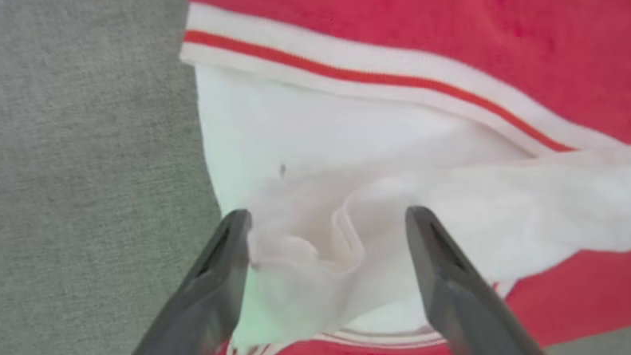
The camera sees the point at <2, 341> at a depth of six inches.
From where the picture was taken, the point at <16, 183> is about five inches away.
In this photo, of the point at <539, 242> and the point at <33, 198>, the one closer to the camera is the point at <539, 242>.
Depth comparison of the point at <84, 121> and the point at <289, 80>: the farther is the point at <84, 121>.
The range from the camera to the point at <153, 51> is five inches.
